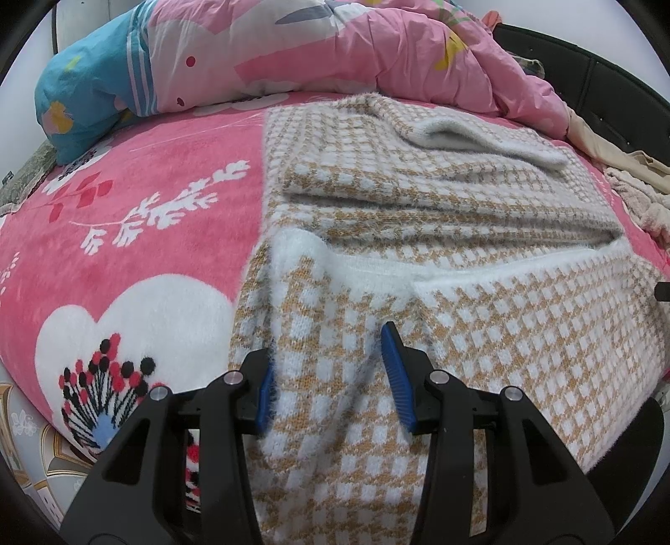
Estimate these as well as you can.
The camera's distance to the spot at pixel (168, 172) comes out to 22 cm.
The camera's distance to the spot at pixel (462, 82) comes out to 36 cm.
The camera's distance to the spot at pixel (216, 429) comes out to 5 cm.
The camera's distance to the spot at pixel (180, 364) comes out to 11 cm.
